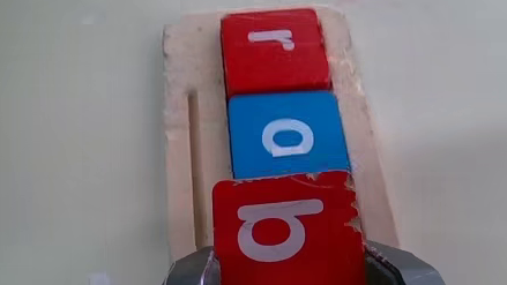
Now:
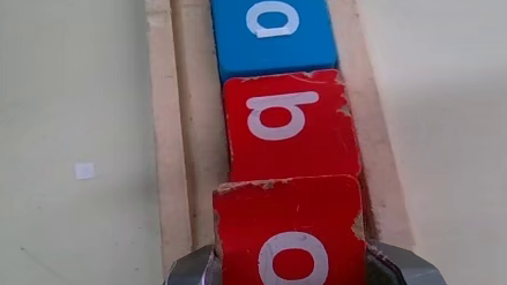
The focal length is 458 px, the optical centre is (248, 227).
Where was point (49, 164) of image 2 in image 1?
[63, 277]
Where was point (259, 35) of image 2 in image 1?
[274, 154]
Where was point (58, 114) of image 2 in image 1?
[75, 225]
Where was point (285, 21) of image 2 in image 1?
[300, 140]
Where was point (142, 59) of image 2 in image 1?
[159, 171]
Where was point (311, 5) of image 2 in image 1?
[325, 127]
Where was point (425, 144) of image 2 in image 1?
[441, 267]
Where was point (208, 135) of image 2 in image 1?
hidden
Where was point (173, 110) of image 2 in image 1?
[188, 227]
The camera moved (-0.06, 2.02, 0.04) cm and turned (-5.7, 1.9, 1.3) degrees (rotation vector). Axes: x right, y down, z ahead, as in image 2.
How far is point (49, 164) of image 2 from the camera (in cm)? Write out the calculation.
Same point in image 1: (63, 277)
Lens distortion: small
Corrected for the turn = (63, 277) rotated by (5.7, -1.9, -1.3) degrees = (47, 236)
Parallax in y = 236 - 164 = 72 px
Pixels from centre = 236 - 227 = 9 px
Depth = (focal length × move down - pixels from centre × move ahead) / parallax = (458 × 2.02 - 9 × 0.04) / 72 = (925.16 - 0.36) / 72 = 924.8 / 72 = 12.8 cm
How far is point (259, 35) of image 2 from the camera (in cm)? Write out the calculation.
Same point in image 1: (274, 154)
Lens distortion: small
Corrected for the turn = (274, 154) rotated by (5.7, -1.9, -1.3) degrees = (257, 106)
Parallax in y = 106 - 35 = 71 px
Pixels from centre = 106 - 227 = -121 px
Depth = (focal length × move down - pixels from centre × move ahead) / parallax = (458 × 2.02 - (-121) × 0.04) / 71 = (925.16 - (-4.84)) / 71 = 930 / 71 = 13.1 cm
